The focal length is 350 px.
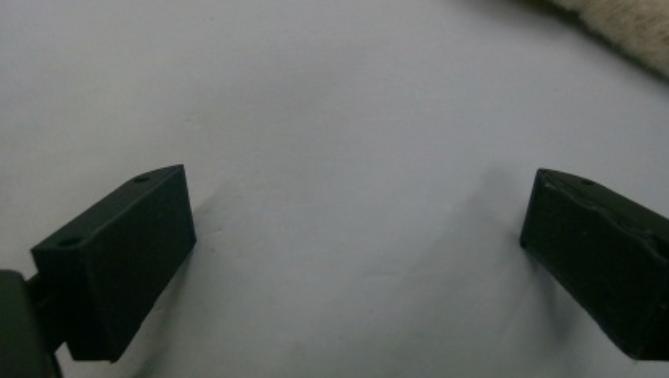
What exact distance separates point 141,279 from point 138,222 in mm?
12

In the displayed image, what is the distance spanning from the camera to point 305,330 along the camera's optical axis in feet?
0.288

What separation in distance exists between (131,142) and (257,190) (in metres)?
0.045

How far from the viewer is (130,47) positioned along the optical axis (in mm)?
127

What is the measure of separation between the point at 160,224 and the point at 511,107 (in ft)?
0.378

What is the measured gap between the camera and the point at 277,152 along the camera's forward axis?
0.361 feet

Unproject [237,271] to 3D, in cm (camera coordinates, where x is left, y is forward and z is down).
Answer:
(2.6, 9.4, 2.2)

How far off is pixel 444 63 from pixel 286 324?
10.5cm

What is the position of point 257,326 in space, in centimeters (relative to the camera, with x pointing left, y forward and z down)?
(2.0, 8.8, 3.5)

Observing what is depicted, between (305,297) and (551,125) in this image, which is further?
(551,125)

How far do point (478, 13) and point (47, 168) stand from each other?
0.532 feet

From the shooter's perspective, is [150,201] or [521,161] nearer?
[150,201]

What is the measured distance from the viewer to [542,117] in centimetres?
11.9

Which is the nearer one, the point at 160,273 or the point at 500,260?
the point at 160,273

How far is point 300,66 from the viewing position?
125 millimetres

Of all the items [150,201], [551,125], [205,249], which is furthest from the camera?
[551,125]

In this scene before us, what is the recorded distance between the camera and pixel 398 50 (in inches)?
5.11

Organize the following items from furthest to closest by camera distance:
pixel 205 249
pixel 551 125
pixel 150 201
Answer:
1. pixel 551 125
2. pixel 205 249
3. pixel 150 201

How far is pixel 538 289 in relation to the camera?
9.4 cm

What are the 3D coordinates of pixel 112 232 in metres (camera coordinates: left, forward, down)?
(0.040, 0.062, 0.008)

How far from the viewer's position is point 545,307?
0.092 meters

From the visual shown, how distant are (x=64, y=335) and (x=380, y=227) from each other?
0.242ft

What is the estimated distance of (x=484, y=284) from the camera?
0.094 m
